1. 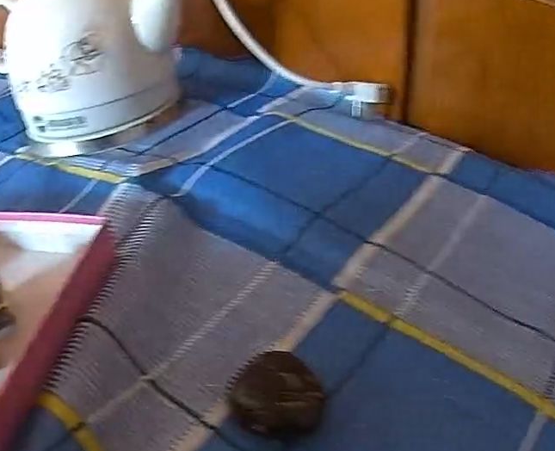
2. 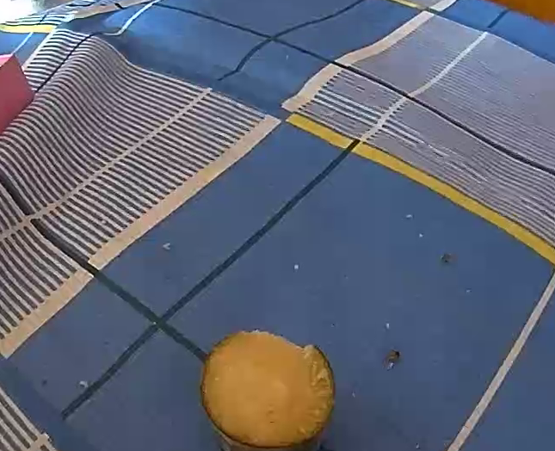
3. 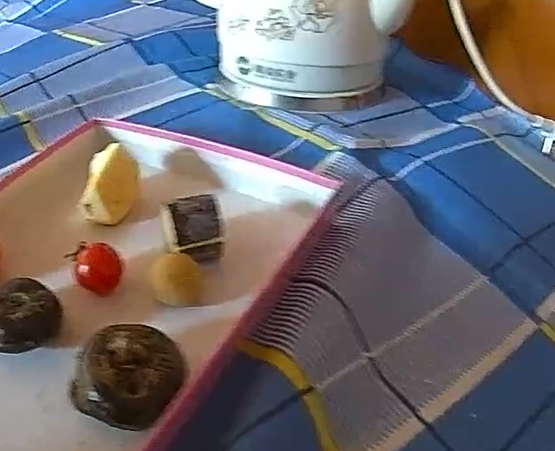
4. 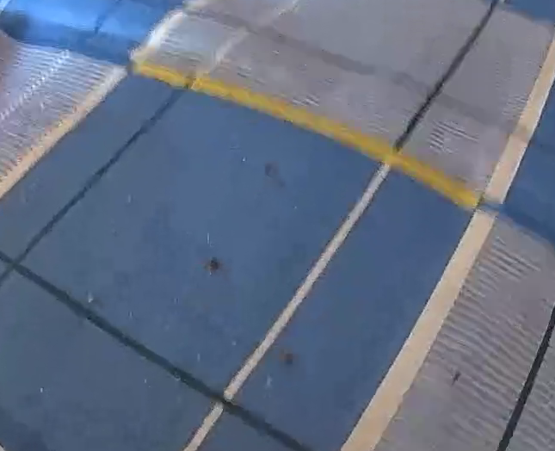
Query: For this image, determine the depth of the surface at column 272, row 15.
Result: Roughly 261 mm
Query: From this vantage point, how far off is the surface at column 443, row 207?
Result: Roughly 183 mm
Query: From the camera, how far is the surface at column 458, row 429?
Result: Roughly 137 mm
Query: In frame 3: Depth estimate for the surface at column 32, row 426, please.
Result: Roughly 202 mm
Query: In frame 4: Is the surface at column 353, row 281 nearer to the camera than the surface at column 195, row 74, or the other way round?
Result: The surface at column 353, row 281
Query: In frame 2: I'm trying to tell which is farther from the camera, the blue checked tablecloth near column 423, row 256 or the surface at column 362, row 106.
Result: The surface at column 362, row 106
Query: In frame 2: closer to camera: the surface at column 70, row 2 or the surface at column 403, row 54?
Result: The surface at column 403, row 54
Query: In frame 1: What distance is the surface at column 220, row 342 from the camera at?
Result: Roughly 270 mm
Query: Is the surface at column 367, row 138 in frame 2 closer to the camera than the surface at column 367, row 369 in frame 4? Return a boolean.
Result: False
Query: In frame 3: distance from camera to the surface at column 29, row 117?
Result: Roughly 411 mm
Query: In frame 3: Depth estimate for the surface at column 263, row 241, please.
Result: Roughly 302 mm
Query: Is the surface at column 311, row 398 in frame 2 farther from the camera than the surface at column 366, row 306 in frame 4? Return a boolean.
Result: False
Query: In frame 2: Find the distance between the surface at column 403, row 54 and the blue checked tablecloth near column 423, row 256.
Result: Roughly 142 mm
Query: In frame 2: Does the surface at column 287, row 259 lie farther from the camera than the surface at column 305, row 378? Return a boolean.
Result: True
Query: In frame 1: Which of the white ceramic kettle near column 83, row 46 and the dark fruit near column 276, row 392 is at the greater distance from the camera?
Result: The white ceramic kettle
